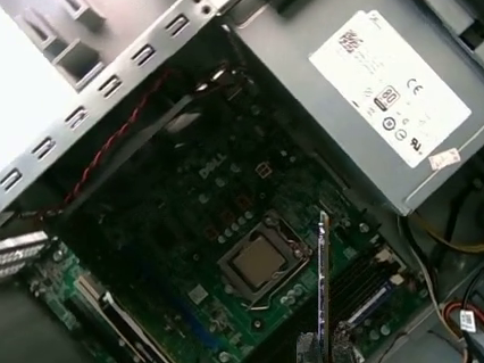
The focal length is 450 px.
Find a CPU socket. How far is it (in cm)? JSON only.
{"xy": [270, 254], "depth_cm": 36.6}
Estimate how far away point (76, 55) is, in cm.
35.3
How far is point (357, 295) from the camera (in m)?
0.359
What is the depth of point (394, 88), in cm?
23.0
